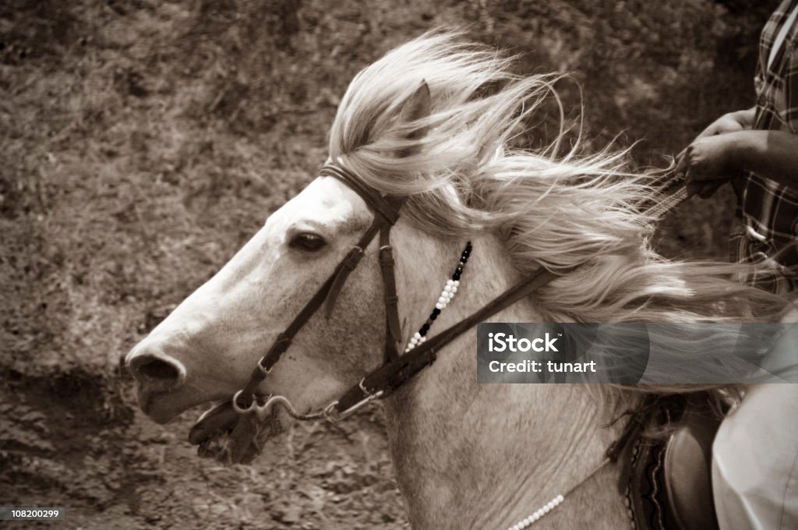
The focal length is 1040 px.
The span of the leather bridle strap located at (339, 279) along its longest direction is 0.39 meters.
The camera sees the leather bridle strap located at (339, 279) at a depth of 1.55 meters.
